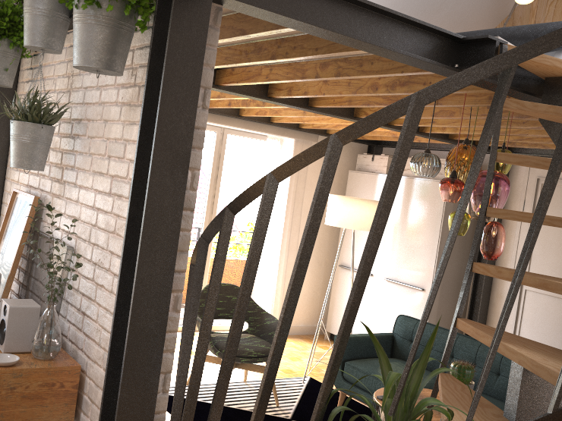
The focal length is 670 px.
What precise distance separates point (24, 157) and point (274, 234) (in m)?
4.71

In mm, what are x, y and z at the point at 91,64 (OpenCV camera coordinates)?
(-639, -492, 2273)

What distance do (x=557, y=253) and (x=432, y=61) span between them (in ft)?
13.3

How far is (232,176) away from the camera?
744 centimetres

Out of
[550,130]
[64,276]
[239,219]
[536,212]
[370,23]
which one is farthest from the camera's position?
[239,219]

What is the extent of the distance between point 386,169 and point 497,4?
201 cm

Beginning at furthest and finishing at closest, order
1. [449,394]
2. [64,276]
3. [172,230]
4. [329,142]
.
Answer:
[64,276] > [449,394] > [172,230] > [329,142]

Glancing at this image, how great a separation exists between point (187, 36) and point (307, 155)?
57 cm

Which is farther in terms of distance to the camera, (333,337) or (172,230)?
(333,337)

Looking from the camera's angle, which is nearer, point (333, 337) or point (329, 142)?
point (329, 142)

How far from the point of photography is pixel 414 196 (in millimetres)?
6941

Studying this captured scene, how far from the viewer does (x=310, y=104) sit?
17.1 feet

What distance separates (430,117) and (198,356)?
3091 millimetres

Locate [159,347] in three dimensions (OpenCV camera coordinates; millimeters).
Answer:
(-394, 445, 2204)

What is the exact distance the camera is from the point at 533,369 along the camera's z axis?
2.10 metres

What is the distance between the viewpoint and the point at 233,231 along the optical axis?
24.7 ft

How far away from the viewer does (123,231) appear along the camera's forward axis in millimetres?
2485

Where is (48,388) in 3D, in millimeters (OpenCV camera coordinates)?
(-873, 669, 2556)

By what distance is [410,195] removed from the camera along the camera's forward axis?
275 inches

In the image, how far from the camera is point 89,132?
2.87 m

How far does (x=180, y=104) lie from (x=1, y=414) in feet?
4.35

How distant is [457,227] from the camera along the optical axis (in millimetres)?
1753

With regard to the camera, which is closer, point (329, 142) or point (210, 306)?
point (329, 142)
